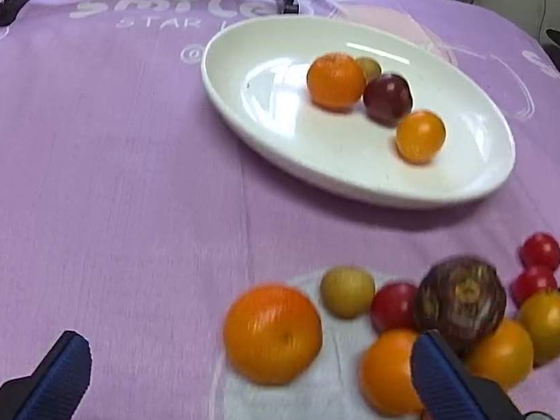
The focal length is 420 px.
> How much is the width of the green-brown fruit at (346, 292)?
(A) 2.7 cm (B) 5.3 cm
(A) 2.7 cm
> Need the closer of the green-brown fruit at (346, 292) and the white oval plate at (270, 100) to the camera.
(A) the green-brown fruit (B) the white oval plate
(A) the green-brown fruit
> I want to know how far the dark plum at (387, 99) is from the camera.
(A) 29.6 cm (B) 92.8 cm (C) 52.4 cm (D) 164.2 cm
(A) 29.6 cm
